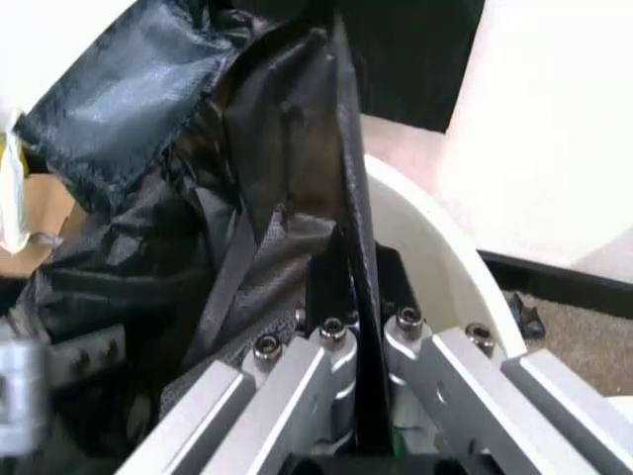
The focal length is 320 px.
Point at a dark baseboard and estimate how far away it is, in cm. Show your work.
Position in the image: (548, 282)
Edges: (552, 300), (560, 268)
Span in pixels = sqrt((560 - 552)**2 + (300 - 268)**2) = 33 px
Actual span ~ 4.9 cm
Depth = focal length * actual span / span in pixels = 320 * 4.9 / 33 = 47.5 cm
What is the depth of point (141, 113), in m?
0.151
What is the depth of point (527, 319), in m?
0.455
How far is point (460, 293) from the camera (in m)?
0.201
